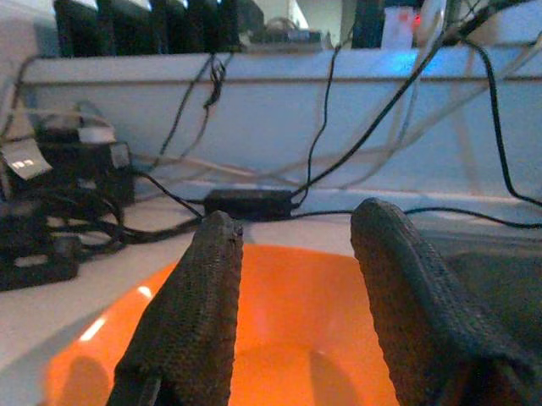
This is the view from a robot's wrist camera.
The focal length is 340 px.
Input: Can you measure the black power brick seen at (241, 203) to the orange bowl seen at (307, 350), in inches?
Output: 12.1 in.
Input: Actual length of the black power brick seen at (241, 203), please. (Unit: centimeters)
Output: 13.5 cm.
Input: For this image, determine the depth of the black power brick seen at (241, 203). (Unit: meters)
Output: 0.512 m.
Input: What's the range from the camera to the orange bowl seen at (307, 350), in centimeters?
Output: 22.9 cm.
